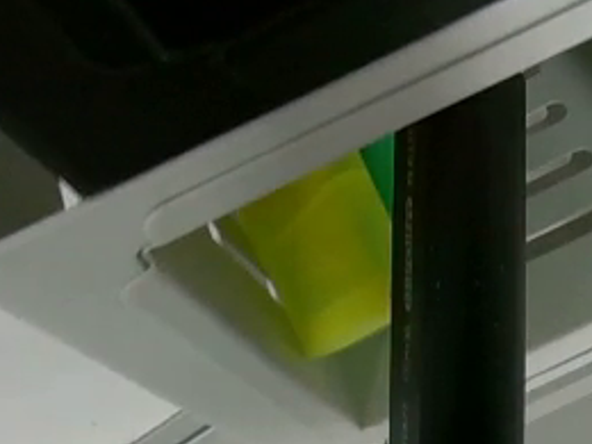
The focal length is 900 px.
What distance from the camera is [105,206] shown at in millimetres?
95

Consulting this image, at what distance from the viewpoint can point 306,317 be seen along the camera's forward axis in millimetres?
142

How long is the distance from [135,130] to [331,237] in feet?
0.187

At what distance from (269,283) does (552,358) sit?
0.056 m

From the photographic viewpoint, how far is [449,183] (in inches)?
4.07

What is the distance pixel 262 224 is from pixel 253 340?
0.073 feet

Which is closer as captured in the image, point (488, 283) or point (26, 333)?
point (488, 283)

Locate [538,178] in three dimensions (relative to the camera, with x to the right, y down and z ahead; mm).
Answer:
(47, -9, 173)

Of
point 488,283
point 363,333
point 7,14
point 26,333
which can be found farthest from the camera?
point 26,333

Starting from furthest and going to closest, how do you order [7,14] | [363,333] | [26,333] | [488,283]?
[26,333]
[363,333]
[488,283]
[7,14]

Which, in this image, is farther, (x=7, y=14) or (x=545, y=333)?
(x=545, y=333)

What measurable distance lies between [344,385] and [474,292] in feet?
0.207

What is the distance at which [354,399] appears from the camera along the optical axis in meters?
0.162

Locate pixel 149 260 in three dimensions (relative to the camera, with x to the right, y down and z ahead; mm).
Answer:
(-16, 5, 105)

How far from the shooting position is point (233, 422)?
0.144 m

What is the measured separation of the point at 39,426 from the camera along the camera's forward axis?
0.392 metres

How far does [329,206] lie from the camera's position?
0.141 meters

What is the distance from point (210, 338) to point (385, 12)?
54 millimetres

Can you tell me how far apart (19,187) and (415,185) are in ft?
0.140

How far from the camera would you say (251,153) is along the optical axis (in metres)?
0.094

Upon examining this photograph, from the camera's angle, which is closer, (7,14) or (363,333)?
(7,14)

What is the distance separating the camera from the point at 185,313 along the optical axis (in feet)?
0.375

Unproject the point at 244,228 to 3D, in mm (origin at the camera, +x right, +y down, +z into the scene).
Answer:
(-7, 1, 144)
